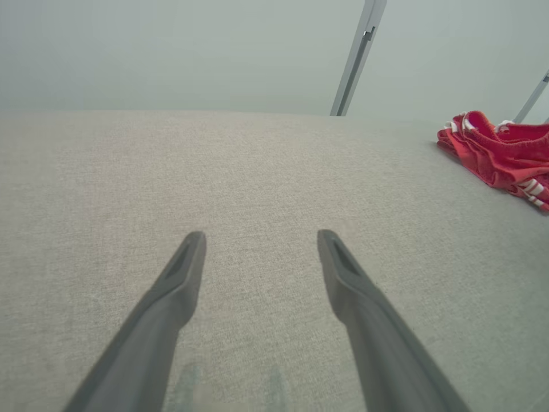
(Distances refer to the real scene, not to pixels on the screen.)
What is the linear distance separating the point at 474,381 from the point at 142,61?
28.39 inches

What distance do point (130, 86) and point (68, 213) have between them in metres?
0.519

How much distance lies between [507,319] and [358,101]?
2.582 feet

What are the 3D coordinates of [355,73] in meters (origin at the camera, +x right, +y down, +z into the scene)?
(0.235, -0.384, 0.817)

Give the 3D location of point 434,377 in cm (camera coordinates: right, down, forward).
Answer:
(3.1, 3.3, 5.5)

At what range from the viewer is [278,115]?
1.474 ft

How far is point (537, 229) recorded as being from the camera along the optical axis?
0.341 metres

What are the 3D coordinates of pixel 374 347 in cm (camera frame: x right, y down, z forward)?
(2.2, 3.1, 6.3)

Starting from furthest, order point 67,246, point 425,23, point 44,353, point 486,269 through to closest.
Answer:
point 425,23 → point 486,269 → point 67,246 → point 44,353

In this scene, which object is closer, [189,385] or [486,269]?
[189,385]

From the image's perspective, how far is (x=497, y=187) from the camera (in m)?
0.395

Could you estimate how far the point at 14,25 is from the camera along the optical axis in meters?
0.458

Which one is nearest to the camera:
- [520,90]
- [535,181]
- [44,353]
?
[44,353]

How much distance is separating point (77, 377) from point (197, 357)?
0.058 meters

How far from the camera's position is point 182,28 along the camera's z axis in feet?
1.900

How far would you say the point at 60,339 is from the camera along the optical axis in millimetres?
143

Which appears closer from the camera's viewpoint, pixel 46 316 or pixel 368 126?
pixel 46 316

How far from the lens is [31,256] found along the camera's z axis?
173mm

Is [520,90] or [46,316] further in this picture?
[520,90]

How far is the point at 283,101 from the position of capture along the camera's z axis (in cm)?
78.0

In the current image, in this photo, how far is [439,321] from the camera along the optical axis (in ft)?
0.695

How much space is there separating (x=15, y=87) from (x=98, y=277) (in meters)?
0.611

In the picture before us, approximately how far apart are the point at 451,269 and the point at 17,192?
36.7cm
